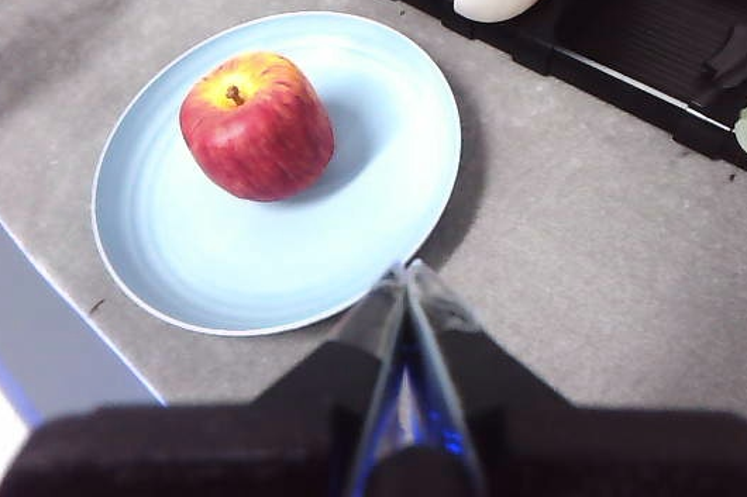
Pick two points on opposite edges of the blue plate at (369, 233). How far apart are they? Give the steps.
Actual span ≈ 19.9 cm
Edges: (123, 290), (427, 54)
Span in the image = √((427 - 123)² + (290 - 54)²) = 385 px
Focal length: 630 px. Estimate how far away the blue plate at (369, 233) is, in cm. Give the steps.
Distance = focal length · actual span / span in the image = 630 · 19.9 / 385 = 32.6 cm
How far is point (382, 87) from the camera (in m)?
0.374
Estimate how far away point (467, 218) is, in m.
0.328
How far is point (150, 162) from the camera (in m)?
0.365
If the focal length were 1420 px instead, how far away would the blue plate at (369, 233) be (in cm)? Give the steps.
Distance = focal length · actual span / span in the image = 1420 · 19.9 / 385 = 73.4 cm
